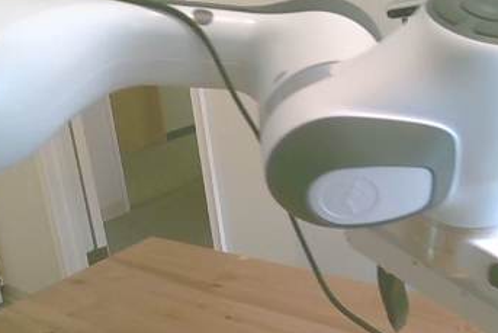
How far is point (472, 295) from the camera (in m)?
0.439
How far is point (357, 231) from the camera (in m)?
0.515
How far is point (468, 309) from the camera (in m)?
0.452
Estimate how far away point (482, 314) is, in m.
0.442
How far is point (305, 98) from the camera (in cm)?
34.5
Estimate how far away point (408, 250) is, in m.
0.472
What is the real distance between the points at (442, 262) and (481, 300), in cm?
5.7
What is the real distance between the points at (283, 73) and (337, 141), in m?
0.081
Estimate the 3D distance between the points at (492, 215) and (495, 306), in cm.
9.5
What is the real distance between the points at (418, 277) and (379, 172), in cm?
19.1
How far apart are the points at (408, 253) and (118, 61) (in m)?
0.276
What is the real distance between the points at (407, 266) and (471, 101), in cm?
20.8
